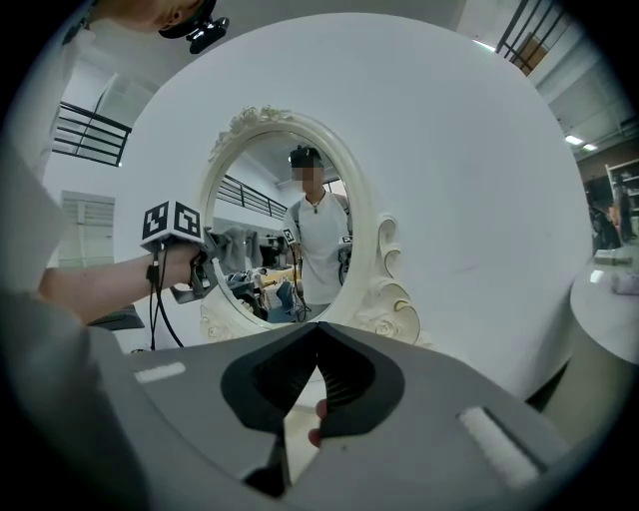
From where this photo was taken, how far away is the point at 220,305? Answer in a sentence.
It's about 38.2 cm away.

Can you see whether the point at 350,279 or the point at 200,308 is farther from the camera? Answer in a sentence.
That would be the point at 200,308.

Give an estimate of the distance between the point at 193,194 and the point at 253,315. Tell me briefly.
~43.9 cm

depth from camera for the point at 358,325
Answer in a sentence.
That's 30.6 cm.

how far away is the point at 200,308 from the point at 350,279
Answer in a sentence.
They're about 49.4 cm apart.

